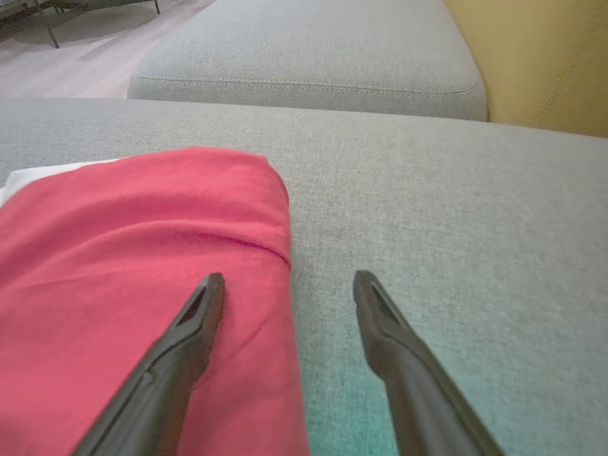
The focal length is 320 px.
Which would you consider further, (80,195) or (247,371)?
(80,195)

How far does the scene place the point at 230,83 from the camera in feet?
1.580

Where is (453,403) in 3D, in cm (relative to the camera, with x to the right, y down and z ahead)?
(3.0, 3.5, 6.4)

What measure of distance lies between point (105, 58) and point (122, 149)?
5.703 ft

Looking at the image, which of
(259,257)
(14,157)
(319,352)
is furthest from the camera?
(14,157)

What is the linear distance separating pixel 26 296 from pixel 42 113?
1.013 feet

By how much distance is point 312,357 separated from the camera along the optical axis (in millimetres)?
136

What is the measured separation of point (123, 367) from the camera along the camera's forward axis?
8.9 cm

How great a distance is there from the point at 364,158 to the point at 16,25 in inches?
120.93

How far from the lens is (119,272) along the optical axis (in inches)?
4.20

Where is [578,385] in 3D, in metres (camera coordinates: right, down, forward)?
(0.113, 0.065, 0.132)

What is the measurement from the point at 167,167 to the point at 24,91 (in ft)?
5.727

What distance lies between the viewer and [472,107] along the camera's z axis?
0.477m

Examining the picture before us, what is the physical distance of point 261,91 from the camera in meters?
0.478

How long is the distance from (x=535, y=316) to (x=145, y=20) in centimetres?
257.9

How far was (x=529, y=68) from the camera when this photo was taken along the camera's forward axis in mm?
437

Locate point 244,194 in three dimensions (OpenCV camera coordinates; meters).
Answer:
(-0.023, -0.013, 0.126)

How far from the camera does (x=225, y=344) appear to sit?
0.306 ft

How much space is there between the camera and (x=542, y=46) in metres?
0.412

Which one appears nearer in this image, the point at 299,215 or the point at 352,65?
the point at 299,215

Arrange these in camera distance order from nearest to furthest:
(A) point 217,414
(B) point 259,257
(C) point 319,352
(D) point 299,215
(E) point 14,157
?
(A) point 217,414, (B) point 259,257, (C) point 319,352, (D) point 299,215, (E) point 14,157

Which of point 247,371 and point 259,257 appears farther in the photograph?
point 259,257

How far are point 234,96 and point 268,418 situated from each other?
1.573 ft
